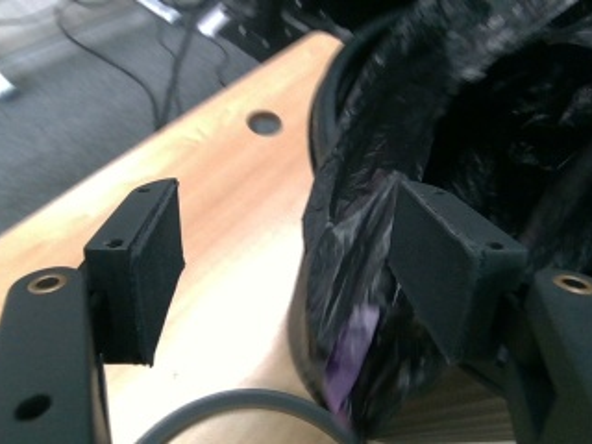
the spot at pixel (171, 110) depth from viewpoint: 1434 mm
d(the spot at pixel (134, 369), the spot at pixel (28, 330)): 335 mm
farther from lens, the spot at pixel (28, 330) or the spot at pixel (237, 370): the spot at pixel (237, 370)
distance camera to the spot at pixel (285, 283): 426 mm
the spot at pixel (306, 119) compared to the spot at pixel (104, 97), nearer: the spot at pixel (306, 119)
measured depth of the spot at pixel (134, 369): 354 mm
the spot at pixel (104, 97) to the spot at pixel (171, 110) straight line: 251 mm
